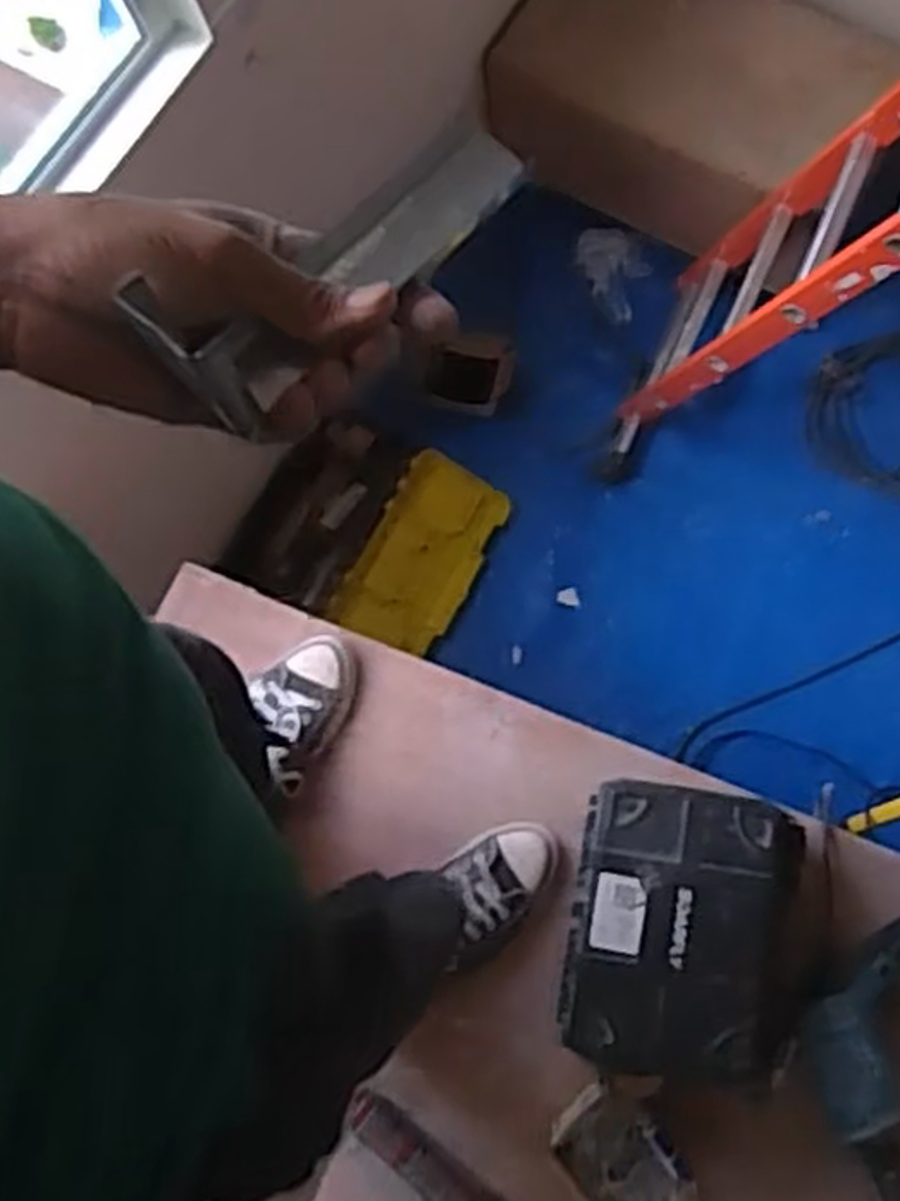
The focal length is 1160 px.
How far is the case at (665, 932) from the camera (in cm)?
124.4
